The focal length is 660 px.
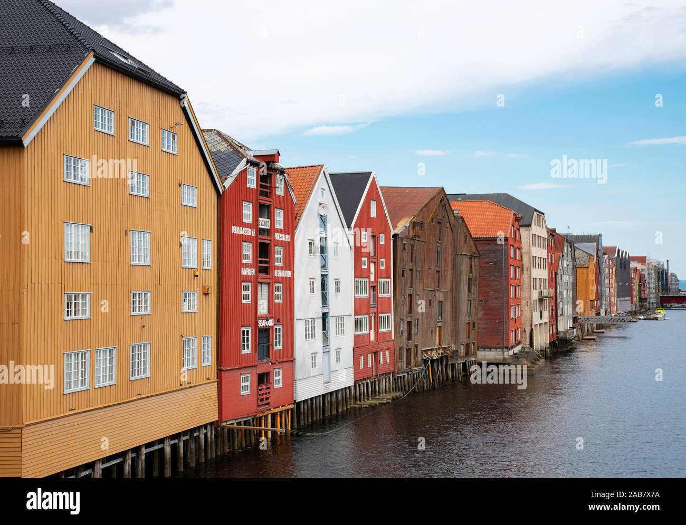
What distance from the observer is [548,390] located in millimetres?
66875

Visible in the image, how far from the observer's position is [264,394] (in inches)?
1598

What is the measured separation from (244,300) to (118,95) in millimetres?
14653

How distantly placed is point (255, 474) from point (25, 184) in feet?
59.1

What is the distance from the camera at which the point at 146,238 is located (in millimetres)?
30844

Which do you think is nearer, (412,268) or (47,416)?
(47,416)

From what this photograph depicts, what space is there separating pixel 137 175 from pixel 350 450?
2032cm

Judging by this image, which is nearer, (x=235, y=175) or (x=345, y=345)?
(x=235, y=175)

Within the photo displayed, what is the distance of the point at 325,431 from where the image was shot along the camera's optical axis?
147ft

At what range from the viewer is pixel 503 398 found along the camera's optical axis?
2448 inches

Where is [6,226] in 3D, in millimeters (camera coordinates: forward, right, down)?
(23578, -11987, -1295)

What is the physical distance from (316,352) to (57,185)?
84.4ft

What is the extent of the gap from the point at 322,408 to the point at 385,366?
418 inches

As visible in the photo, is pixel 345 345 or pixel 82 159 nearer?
pixel 82 159

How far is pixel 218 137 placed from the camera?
42.3 metres

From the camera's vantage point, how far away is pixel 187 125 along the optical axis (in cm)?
3469

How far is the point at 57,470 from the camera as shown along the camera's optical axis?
80.3 feet

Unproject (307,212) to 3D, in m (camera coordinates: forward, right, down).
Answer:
(46.88, -2.52, -3.55)

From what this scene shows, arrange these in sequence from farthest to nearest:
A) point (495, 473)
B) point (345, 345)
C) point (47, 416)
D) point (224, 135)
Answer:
point (345, 345), point (224, 135), point (495, 473), point (47, 416)

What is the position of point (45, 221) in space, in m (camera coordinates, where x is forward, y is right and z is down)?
(24.55, -11.03, -1.51)

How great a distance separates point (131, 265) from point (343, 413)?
26.4 meters

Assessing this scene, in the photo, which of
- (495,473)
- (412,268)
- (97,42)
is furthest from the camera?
(412,268)

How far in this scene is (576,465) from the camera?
37.5 metres
